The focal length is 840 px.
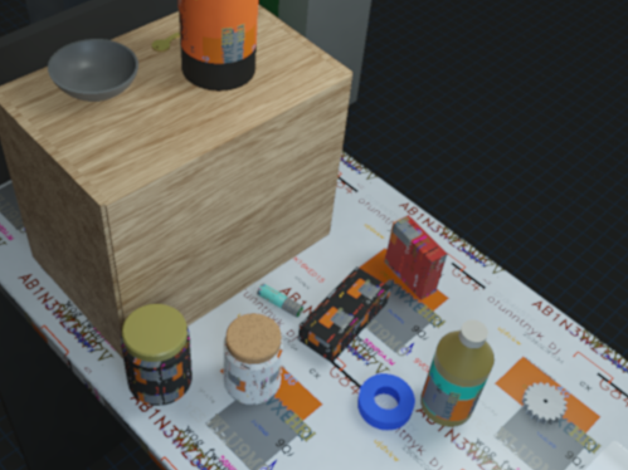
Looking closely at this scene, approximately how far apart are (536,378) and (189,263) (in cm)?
47.0

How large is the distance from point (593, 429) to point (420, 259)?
0.30 m

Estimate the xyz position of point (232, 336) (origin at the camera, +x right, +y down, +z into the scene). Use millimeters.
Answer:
(-94, 117, 972)

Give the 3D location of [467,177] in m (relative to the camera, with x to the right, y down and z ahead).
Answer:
(0.492, -0.183, 2.693)

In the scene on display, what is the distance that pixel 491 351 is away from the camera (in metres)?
0.97

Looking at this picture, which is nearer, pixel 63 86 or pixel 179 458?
pixel 63 86

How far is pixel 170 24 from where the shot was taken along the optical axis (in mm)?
1050

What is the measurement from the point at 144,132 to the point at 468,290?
51.5 centimetres

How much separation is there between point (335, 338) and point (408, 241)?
0.17 metres

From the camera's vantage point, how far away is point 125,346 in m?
0.95

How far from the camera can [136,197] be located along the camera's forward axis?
866 mm

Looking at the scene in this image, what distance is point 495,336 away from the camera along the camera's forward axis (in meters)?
1.13

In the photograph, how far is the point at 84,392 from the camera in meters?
1.75

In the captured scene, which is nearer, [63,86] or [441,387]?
[63,86]

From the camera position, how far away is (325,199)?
1.15 meters

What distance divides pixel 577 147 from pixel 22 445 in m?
2.00

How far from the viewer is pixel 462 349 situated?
944 mm

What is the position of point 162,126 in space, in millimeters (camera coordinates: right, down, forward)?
(-166, -120, 925)

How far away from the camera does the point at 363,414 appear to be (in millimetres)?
1024

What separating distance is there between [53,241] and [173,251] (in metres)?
0.17
